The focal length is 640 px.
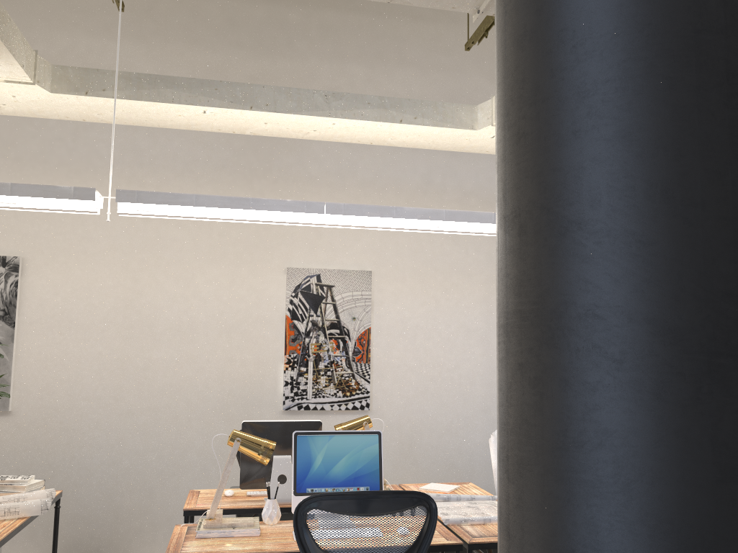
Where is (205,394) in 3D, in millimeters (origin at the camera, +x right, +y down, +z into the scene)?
(-1321, 880, 5172)

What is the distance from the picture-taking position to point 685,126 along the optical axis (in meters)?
1.03

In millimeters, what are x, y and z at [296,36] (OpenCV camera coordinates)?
(-637, -2201, 5621)

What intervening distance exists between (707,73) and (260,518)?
4.13m

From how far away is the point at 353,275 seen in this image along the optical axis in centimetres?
546

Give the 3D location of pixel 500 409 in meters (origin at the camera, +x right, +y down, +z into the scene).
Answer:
(0.25, 0.24, 1.23)

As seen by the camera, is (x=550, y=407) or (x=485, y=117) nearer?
(x=550, y=407)

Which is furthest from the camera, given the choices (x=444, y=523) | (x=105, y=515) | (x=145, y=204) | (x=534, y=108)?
(x=105, y=515)

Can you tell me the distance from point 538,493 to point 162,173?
4810mm

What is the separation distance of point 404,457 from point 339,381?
0.87 m

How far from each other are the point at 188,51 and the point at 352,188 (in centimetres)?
180

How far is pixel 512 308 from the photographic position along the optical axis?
3.90 ft

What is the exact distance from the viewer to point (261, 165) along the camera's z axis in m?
5.44

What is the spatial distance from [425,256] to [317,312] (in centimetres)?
109

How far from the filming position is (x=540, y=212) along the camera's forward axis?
1.13 m

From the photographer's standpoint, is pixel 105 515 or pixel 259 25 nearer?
pixel 105 515

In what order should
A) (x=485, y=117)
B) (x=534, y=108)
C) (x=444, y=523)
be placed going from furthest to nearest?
(x=485, y=117) → (x=444, y=523) → (x=534, y=108)

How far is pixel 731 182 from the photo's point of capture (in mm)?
1019

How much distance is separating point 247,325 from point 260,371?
40cm

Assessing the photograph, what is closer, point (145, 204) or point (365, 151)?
point (145, 204)

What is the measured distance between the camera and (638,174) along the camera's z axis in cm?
103

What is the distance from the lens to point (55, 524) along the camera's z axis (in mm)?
3915

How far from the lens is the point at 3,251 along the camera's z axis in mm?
4977
